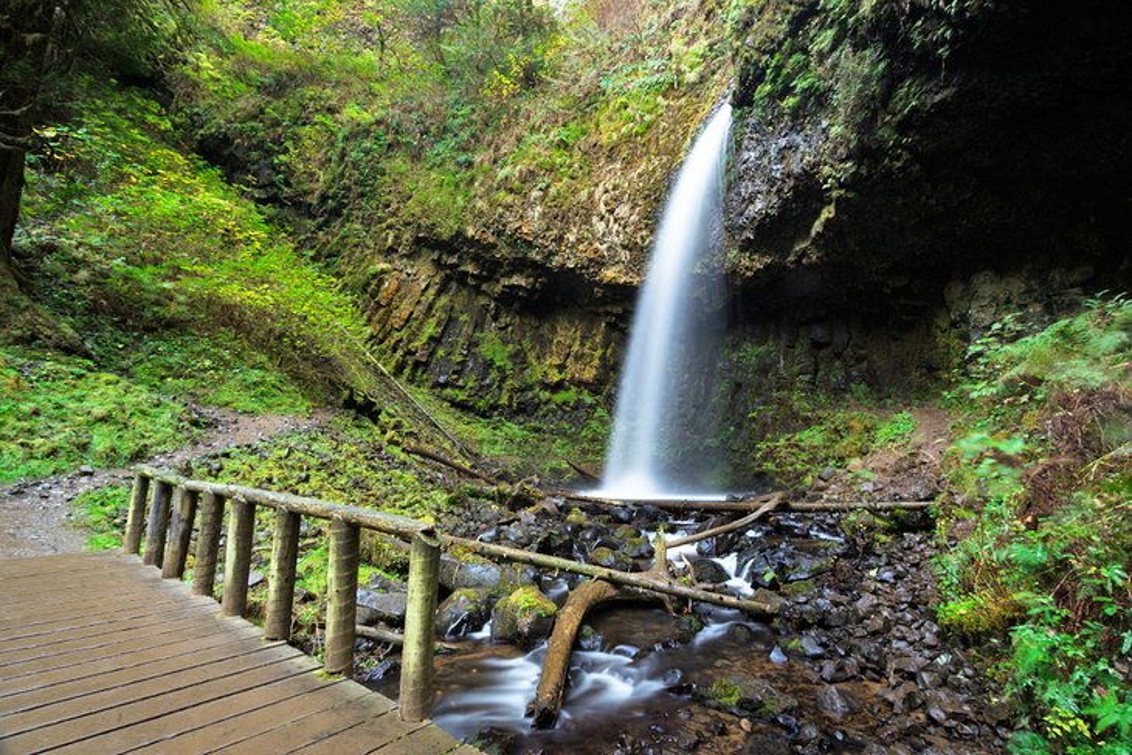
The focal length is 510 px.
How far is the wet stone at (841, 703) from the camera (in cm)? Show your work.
Endpoints: (817, 701), (858, 701)
True size ≈ 32.6 cm
Apparent size = 858 − 817 = 41 px
Distance = focal length × true size / apparent size = 510 × 32.6 / 41 = 405.5 cm
